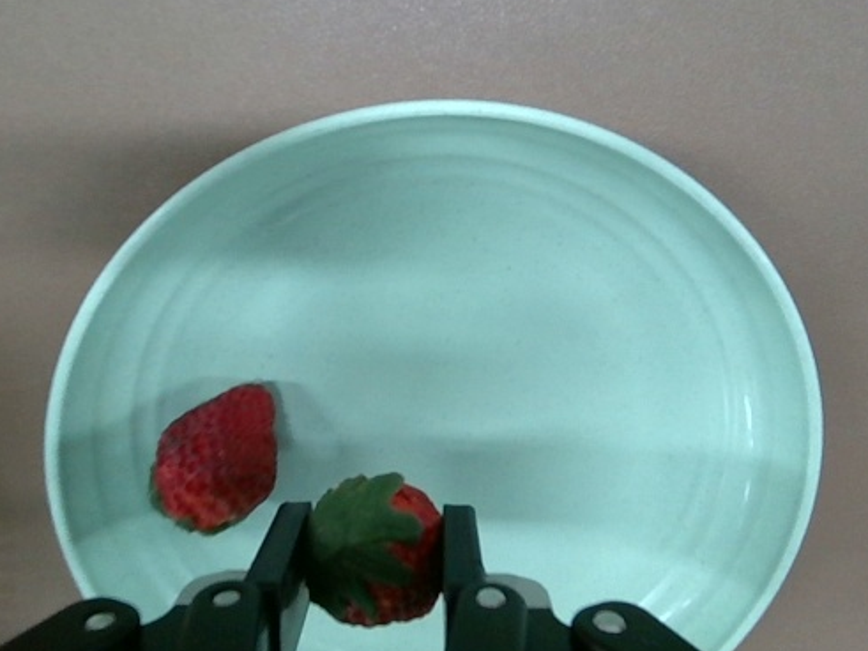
### What's the strawberry's width?
A. 5.4 cm
B. 3.8 cm
C. 2.7 cm
C. 2.7 cm

### Farther one, the mint plate or the strawberry?
A. the strawberry
B. the mint plate
B. the mint plate

